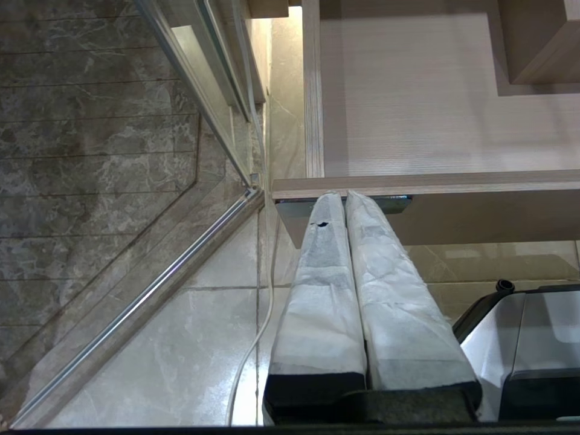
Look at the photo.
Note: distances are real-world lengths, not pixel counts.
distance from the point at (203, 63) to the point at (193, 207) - 0.33 meters
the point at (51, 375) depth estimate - 0.67 meters
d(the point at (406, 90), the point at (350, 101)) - 0.07 meters
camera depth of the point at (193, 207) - 0.73 meters
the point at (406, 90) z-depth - 0.49 meters
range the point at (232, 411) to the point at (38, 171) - 0.58 meters
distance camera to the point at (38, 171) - 0.77 meters
